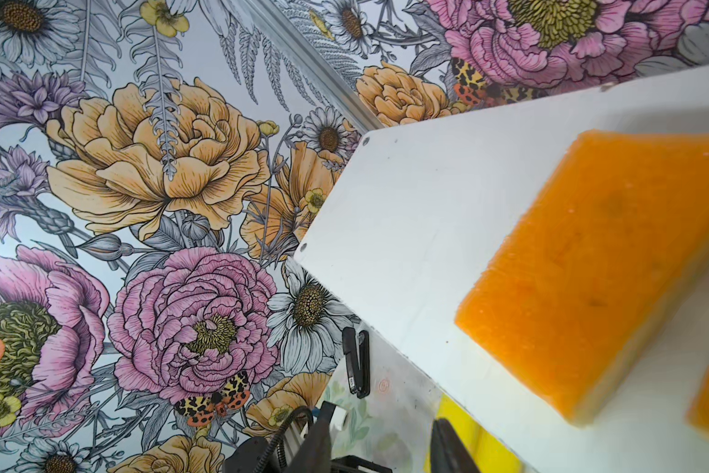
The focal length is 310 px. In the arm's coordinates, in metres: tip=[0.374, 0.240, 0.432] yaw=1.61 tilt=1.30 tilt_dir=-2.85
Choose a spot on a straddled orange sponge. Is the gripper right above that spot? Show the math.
Straddled orange sponge: pixel (572, 296)
Going straight down, the gripper lands at: (492, 471)
Offset right in the picture: about 0.061 m
Offset up in the picture: about 0.047 m
Picture right, in the arm's axes = (cos(yaw), sin(yaw)) = (cos(1.61), sin(1.61)) = (-0.039, 0.999)
Picture up, in the arm's axes = (-sin(yaw), cos(yaw)) = (-0.999, -0.039)
Move = offset right * picture right + offset up * picture up = 0.061 * (-0.039, 0.999) + 0.047 * (-0.999, -0.039) = (-0.049, 0.059) m
New position = tip + move = (0.374, 0.240) + (-0.049, 0.059) = (0.325, 0.299) m
Length of the move = sqrt((-0.049)^2 + 0.059^2) = 0.077 m
Lined up (within 0.02 m)? 0.077 >= 0.02, so no
